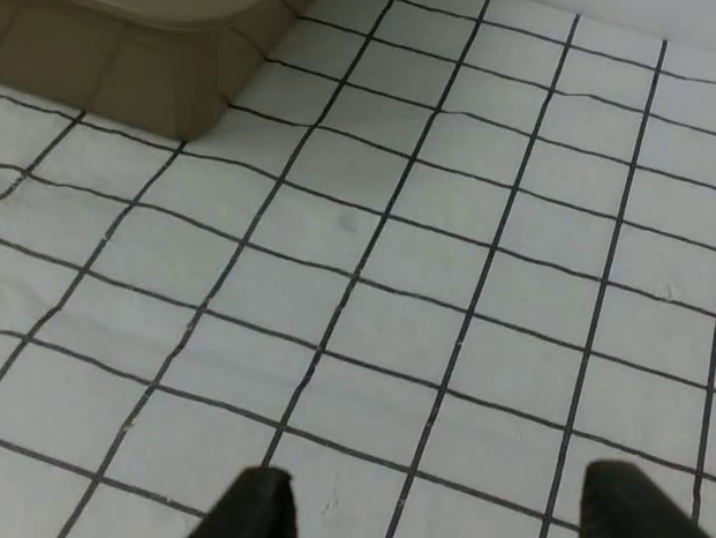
(1) How far is the point at [548, 233] from where the picture was taken, in m? Answer in a sentence.
Solution: From the lens, the point at [548, 233] is about 0.453 metres away.
(2) How far does the point at [69, 335] lie from the point of view of this shot, in m? Answer in a sentence.
Solution: The z-distance from the camera to the point at [69, 335] is 0.391 metres.
(3) Find the distance between the point at [69, 335] and the point at [326, 471]. Use m. Answer in a sentence.
Solution: Taking depth into account, the point at [69, 335] and the point at [326, 471] are 0.109 metres apart.
(4) Which lies at the greater depth: the point at [326, 471] or the point at [89, 253]? Answer in a sentence.
Solution: Given the point at [326, 471] and the point at [89, 253], the farther one from the lens is the point at [89, 253].
(5) Let me know the depth of the point at [656, 410]. Use m. Answer in a sentence.
Solution: The point at [656, 410] has a depth from the camera of 0.394 metres.
